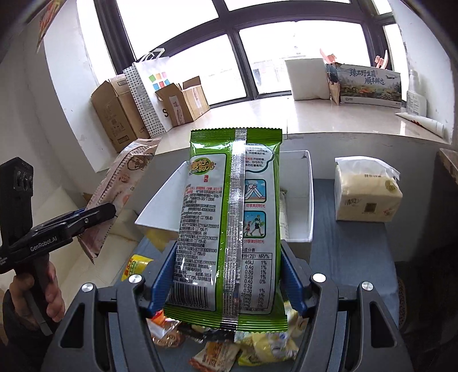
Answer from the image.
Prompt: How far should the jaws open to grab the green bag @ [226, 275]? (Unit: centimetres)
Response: 6.0 cm.

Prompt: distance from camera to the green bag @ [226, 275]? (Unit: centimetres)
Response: 8.9 cm.

